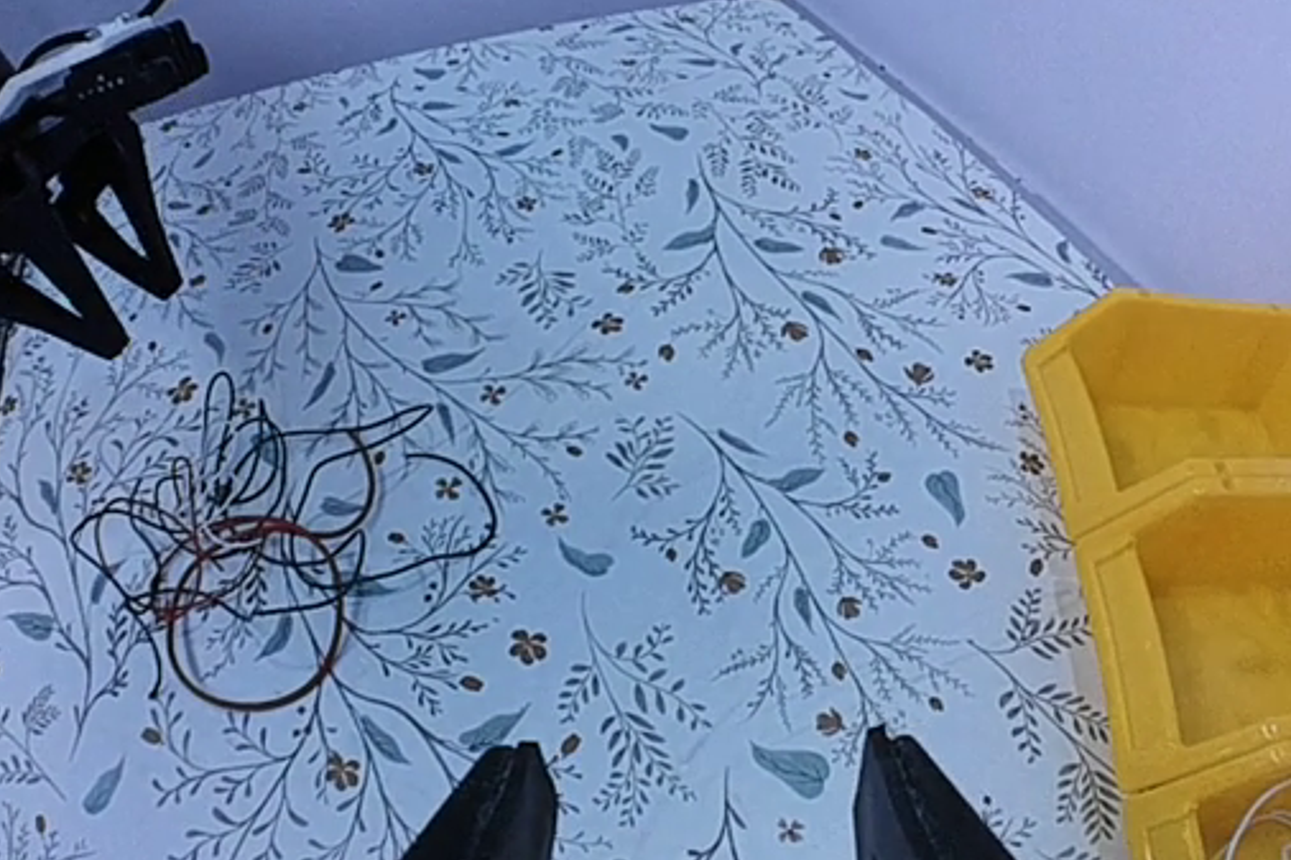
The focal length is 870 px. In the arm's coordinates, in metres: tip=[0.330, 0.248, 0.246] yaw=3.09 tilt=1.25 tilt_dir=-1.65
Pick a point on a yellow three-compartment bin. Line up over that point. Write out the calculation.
Yellow three-compartment bin: pixel (1282, 631)
Where the gripper would land: below the picture
Error right in the picture ≈ 0.309 m
Error up in the picture ≈ 0.112 m
Picture right, in the arm's axes = (cos(yaw), sin(yaw)) = (cos(3.09), sin(3.09)) = (-0.999, 0.052)
Picture up, in the arm's axes = (-sin(yaw), cos(yaw)) = (-0.052, -0.999)
Move = error right × picture right + error up × picture up = 0.309 × (-0.999, 0.052) + 0.112 × (-0.052, -0.999) = (-0.315, -0.096) m
Goal = tip + move = (0.330, 0.248) + (-0.315, -0.096) = (0.015, 0.152) m
Distance to move = √((-0.315)² + (-0.096)²) = 0.329 m
Lined up to begin with (within 0.02 m)? 0.329 ≥ 0.02, so no
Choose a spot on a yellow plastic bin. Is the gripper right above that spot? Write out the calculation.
Yellow plastic bin: pixel (1157, 389)
Where the gripper would land: below the picture
Error right in the picture ≈ 0.278 m
Error up in the picture ≈ 0.263 m
Picture right, in the arm's axes = (cos(yaw), sin(yaw)) = (cos(3.09), sin(3.09)) = (-0.999, 0.052)
Picture up, in the arm's axes = (-sin(yaw), cos(yaw)) = (-0.052, -0.999)
Move = error right × picture right + error up × picture up = 0.278 × (-0.999, 0.052) + 0.263 × (-0.052, -0.999) = (-0.291, -0.248) m
Goal = tip + move = (0.330, 0.248) + (-0.291, -0.248) = (0.039, 0.000) m
Distance to move = √((-0.291)² + (-0.248)²) = 0.382 m
Lined up (within 0.02 m)? 0.382 ≥ 0.02, so no
